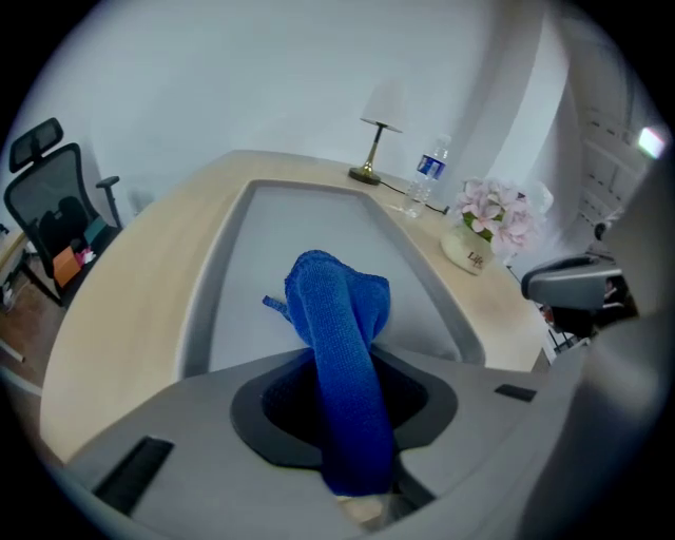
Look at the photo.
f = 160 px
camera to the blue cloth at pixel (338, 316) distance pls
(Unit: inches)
around 3.3 inches
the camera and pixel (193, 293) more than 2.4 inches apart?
yep
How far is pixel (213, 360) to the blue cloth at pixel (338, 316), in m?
around 0.101 meters
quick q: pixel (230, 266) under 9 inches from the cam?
yep
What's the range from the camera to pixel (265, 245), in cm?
around 18.0 centimeters
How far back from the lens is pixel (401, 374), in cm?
around 6.5 centimeters
